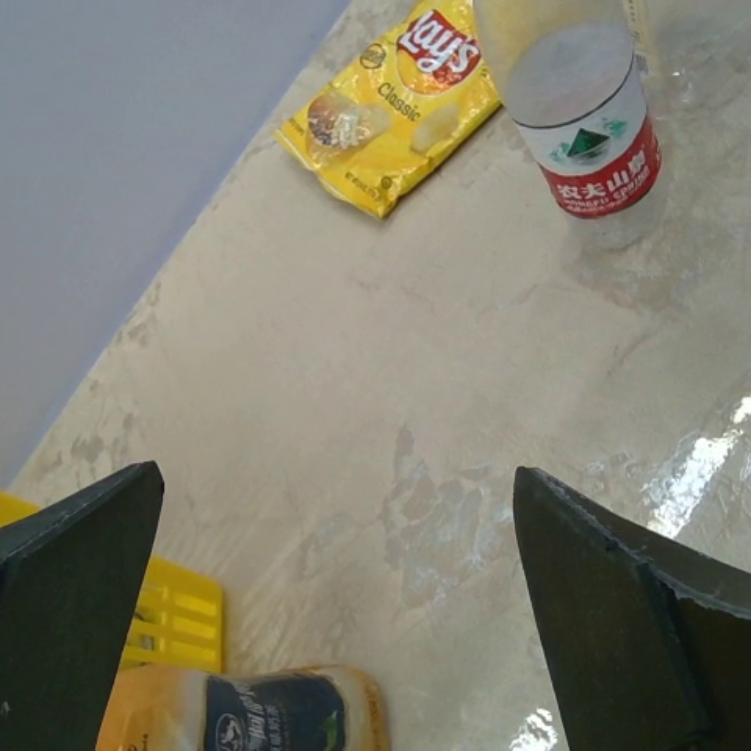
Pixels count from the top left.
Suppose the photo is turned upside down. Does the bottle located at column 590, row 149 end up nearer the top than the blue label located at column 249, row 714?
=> no
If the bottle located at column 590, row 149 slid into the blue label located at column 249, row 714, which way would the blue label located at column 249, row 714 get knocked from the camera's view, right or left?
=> left
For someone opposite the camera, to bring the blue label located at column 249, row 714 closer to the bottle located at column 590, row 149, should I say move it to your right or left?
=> left
